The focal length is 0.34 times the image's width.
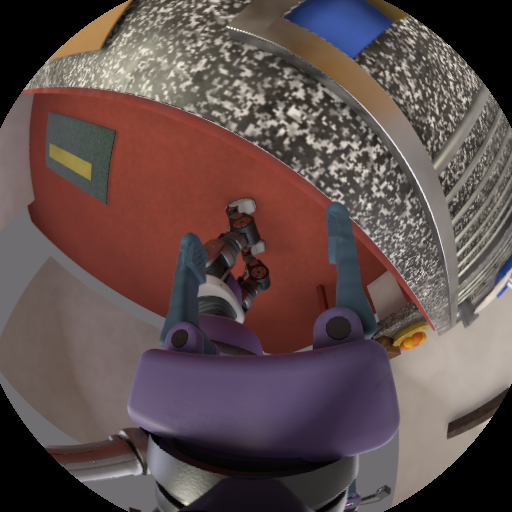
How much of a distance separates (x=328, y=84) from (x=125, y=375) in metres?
3.738

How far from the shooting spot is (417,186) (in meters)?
0.105

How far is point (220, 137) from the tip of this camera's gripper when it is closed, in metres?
0.123

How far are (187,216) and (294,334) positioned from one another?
85.98 inches

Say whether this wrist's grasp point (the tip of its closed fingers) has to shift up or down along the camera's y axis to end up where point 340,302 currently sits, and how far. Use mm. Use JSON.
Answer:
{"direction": "down", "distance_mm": 39}

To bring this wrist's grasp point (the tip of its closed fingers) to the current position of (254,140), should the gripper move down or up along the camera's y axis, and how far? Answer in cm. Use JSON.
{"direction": "up", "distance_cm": 7.5}

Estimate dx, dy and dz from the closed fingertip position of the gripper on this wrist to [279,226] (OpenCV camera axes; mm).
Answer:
(162, -189, 1067)

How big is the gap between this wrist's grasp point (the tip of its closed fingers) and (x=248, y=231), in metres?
0.650

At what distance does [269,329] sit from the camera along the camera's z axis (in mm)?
2295

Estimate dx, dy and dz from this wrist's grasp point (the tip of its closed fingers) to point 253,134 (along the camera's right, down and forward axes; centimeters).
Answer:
(-0.6, -7.9, -1.8)

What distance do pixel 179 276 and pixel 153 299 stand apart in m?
2.519

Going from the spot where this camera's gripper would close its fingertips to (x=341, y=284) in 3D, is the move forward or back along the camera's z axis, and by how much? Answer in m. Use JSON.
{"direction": "back", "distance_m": 0.066}

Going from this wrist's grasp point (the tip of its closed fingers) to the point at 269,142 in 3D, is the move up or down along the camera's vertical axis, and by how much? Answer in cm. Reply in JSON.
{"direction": "up", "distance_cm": 7.3}

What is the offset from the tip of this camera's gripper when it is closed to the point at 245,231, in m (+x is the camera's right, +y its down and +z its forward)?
(-0.052, -0.090, 0.637)

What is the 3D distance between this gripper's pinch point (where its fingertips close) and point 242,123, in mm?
91

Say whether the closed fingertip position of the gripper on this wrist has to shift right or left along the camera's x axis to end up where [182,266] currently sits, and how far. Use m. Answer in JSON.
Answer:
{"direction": "left", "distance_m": 0.053}

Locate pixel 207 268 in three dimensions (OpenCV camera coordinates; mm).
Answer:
(-185, 48, 641)

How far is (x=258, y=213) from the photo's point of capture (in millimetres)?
1148

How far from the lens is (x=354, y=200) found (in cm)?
14.5

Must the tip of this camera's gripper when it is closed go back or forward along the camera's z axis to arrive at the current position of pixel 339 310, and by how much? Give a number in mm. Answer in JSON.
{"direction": "back", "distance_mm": 78}
